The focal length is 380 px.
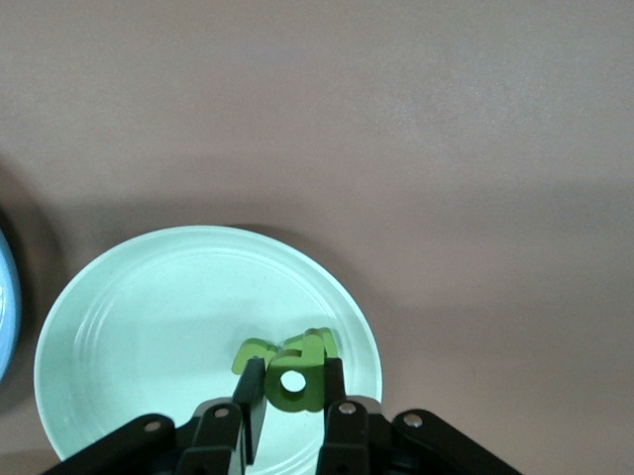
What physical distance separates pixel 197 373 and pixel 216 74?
18.1cm

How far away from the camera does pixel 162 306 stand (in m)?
0.232

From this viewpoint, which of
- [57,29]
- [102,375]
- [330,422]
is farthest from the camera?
[102,375]

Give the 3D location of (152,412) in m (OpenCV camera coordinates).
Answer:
(-0.108, 0.112, 0.246)

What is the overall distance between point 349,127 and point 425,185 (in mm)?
57

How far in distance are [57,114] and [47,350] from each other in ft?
0.436

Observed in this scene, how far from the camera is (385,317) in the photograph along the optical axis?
0.804 feet

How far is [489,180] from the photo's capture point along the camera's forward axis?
0.757ft

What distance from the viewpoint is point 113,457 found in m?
0.095

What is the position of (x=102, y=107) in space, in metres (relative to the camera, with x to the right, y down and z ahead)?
(-0.122, -0.074, 0.214)

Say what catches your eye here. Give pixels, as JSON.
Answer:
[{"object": "dark green letter", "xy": [294, 383]}]

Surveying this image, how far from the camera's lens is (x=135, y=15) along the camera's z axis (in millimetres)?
206

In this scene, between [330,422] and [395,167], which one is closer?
[330,422]

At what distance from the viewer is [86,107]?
21.4 cm

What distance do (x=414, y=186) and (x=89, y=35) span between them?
200 millimetres

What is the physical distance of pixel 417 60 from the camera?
216 millimetres

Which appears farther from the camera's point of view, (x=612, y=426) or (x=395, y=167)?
(x=612, y=426)

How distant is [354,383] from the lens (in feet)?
0.782
